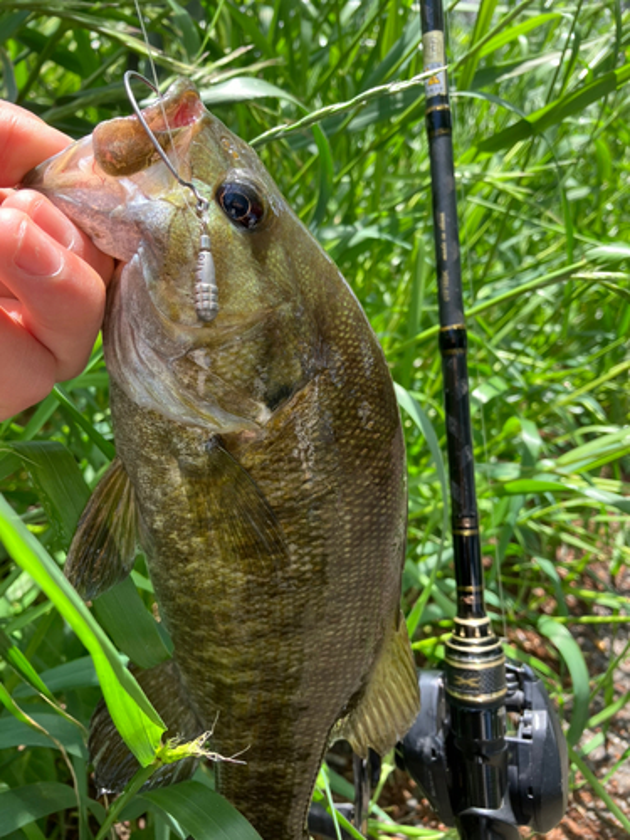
distance from camera to the black reel body at (523, 758): 49 cm.
the point at (288, 303) distance to camera: 40 cm.
spatial distance the point at (288, 303) to the black reel body at (523, 758): 24 cm.
